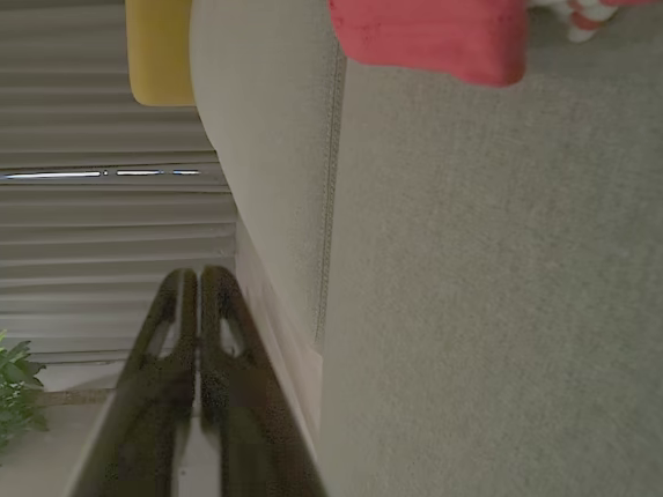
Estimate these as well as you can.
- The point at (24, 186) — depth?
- About 134.9 inches.
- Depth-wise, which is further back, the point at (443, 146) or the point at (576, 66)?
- The point at (443, 146).
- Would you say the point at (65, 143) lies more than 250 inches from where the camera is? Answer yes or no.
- No.
